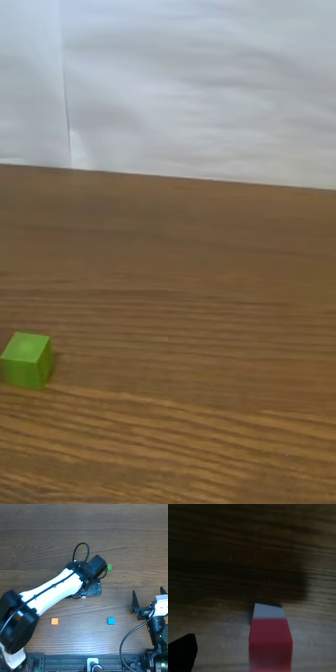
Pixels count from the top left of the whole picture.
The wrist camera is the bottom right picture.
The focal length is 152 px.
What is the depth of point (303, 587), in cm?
13.1
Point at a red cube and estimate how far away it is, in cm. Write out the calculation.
Position in the image: (270, 637)
Edges: (249, 637), (291, 637)
Apparent size = 291 − 249 = 42 px
Actual size ≈ 2.4 cm
Distance from the camera = focal length × actual size / apparent size = 152 × 2.4 / 42 = 8.7 cm
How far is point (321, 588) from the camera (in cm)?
13.2
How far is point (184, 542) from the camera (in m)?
0.12
